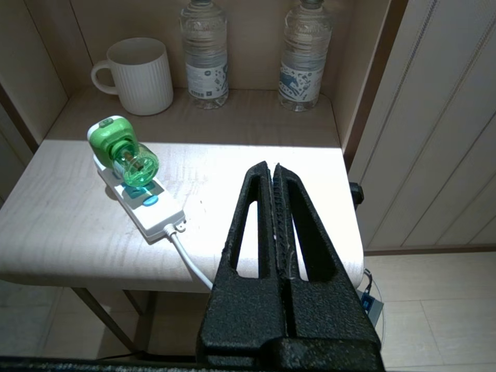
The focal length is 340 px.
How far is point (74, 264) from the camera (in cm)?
39.6
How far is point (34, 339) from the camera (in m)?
0.999
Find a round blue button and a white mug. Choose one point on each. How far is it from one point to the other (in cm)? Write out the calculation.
Round blue button: pixel (152, 199), depth ~ 40.5 cm
White mug: pixel (135, 61), depth ~ 52.7 cm
Offset in the image plane ~ 22.2 cm
Depth offset = 52.7 - 40.5 = 12.2 cm
Distance = sqrt(offset in the image plane**2 + depth offset**2) = sqrt(22.2**2 + 12.2**2) = 25.3 cm
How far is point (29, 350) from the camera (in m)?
0.980
